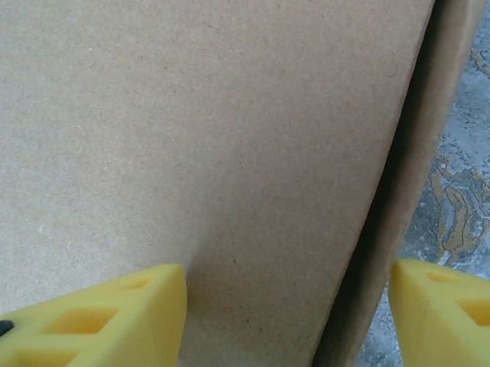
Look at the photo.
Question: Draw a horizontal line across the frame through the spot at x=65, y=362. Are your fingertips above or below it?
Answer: above

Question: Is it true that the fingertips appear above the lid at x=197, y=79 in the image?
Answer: no

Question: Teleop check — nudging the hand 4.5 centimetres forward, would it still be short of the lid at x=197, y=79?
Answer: no

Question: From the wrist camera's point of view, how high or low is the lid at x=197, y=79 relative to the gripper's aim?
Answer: 4.4 centimetres up

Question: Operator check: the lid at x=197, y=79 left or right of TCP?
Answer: left

